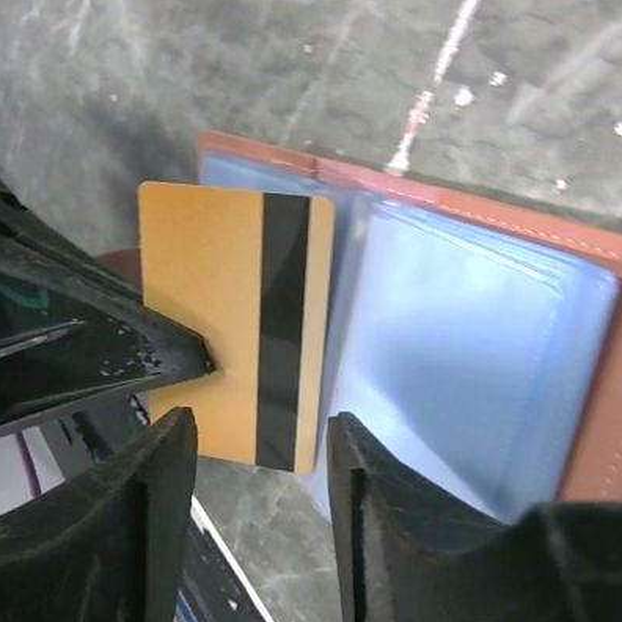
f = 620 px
Question: Quick sanity check: is the gold card at (x=212, y=321) closer than 0.02 meters to the end effector tips?
Answer: no

